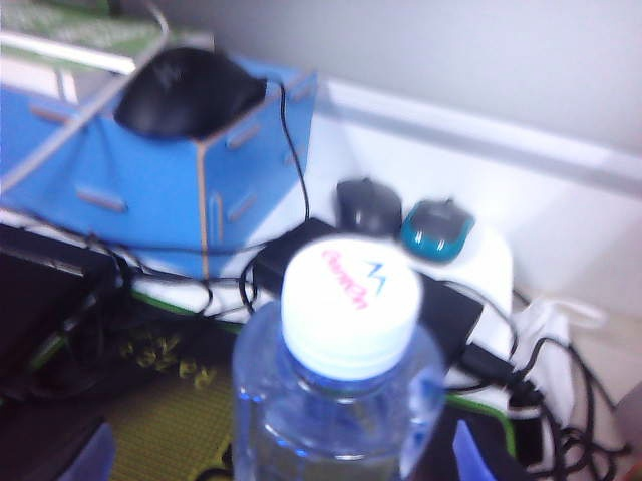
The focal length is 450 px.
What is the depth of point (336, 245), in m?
0.118
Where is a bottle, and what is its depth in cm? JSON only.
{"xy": [337, 370], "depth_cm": 10.3}
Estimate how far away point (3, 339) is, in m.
0.258
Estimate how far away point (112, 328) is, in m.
0.307
